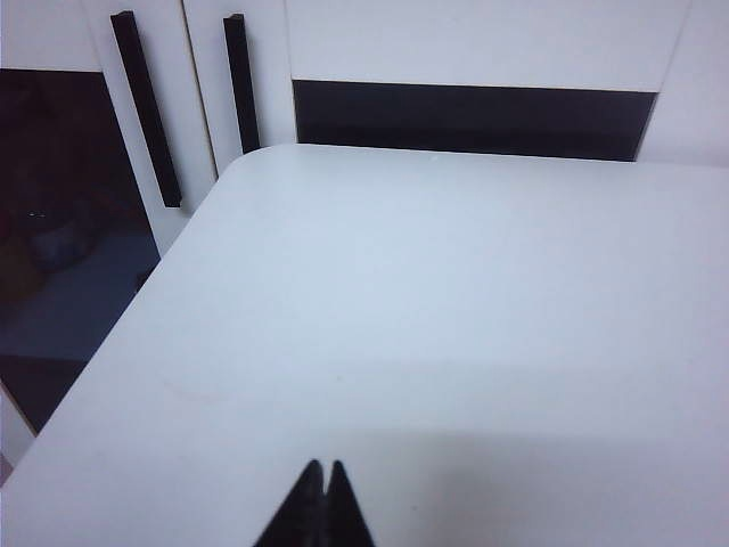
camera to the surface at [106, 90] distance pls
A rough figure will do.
Roughly 39 centimeters.
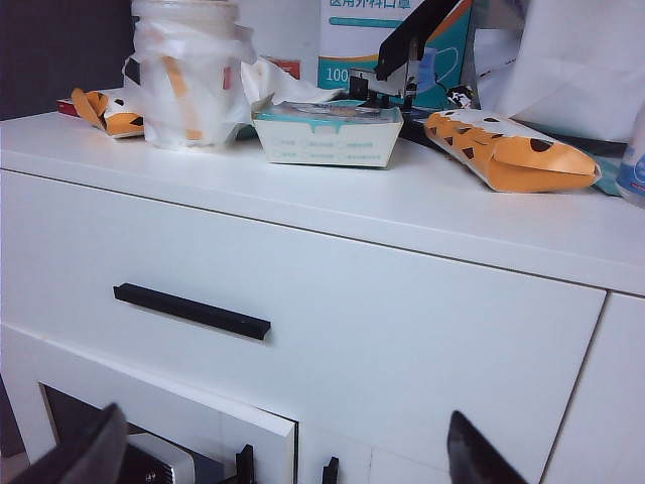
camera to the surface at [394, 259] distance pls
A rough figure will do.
Roughly 31 centimeters.
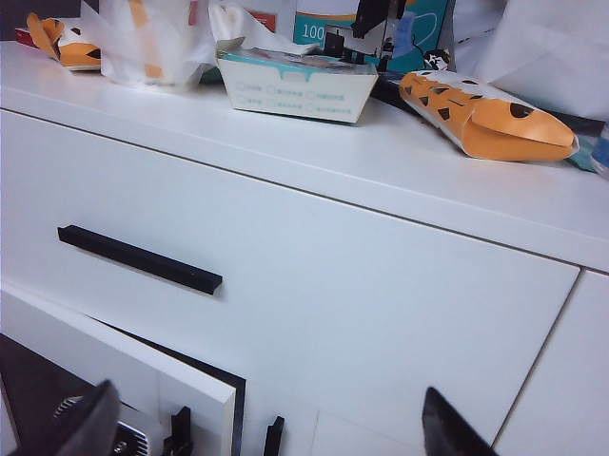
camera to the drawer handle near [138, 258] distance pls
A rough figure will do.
Roughly 34 centimeters.
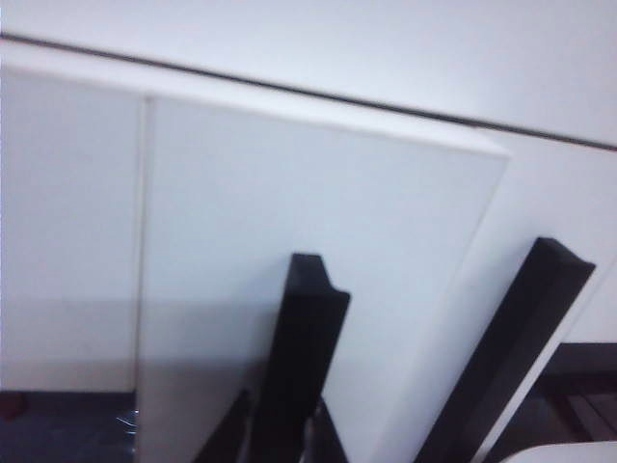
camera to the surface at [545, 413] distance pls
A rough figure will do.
Roughly 18 centimeters.
